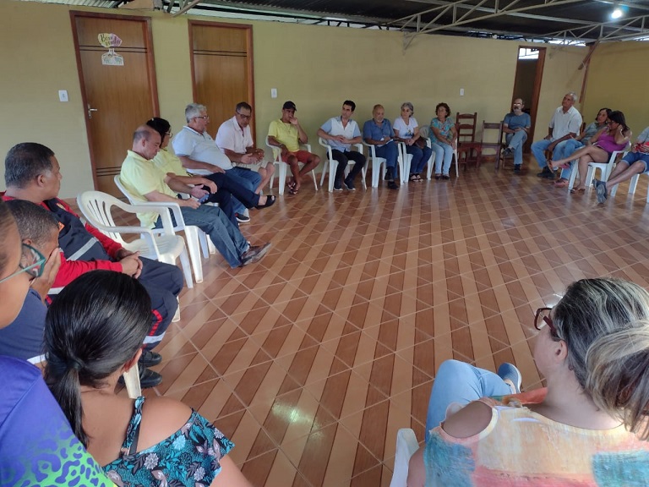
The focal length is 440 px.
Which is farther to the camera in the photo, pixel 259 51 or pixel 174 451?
pixel 259 51

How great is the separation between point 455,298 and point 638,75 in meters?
9.47

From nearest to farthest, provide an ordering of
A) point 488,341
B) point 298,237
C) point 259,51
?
point 488,341, point 298,237, point 259,51

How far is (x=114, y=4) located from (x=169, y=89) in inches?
85.9

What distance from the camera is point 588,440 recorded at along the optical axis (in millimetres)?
760

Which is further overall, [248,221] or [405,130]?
[405,130]

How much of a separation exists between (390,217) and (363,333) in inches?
99.8

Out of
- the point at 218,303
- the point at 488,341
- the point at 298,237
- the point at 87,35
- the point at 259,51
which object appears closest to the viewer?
the point at 488,341

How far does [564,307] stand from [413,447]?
49 cm

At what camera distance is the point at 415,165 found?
6906 millimetres

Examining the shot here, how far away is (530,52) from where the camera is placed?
1081cm

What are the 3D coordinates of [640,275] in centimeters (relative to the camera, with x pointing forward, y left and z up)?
(334, -240, -24)

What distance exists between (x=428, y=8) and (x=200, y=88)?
358cm

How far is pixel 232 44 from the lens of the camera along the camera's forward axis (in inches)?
238

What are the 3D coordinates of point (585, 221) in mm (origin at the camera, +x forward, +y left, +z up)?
(4754, -2818, 233)

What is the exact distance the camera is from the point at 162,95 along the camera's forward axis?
5684 millimetres

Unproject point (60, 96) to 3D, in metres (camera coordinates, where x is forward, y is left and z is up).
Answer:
(5.12, 3.08, 1.71)

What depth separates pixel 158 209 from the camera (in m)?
2.91

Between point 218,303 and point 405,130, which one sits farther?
point 405,130

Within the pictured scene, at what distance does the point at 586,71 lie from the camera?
982cm

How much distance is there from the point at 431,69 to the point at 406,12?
1257 millimetres

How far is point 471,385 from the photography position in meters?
1.28

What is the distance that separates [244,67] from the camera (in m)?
6.21
